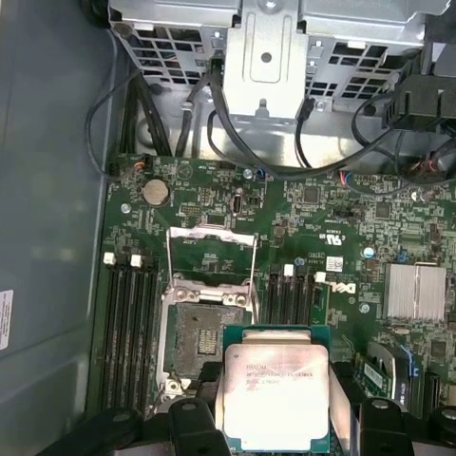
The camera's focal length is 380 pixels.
What distance is the motherboard at (382, 270) from the camera at? Round it.
In camera coordinates, the motherboard at (382, 270) has a depth of 0.30 metres.
Quick check: how far is the silver heatsink at (415, 287) from the motherboard at (382, 270)? Round it.
In the real scene, the silver heatsink at (415, 287) and the motherboard at (382, 270) are separated by 0.03 metres, point to point.
Quick check: width of the silver heatsink at (415, 287)? Round it.
Measured across, the silver heatsink at (415, 287) comes to 0.05 metres.
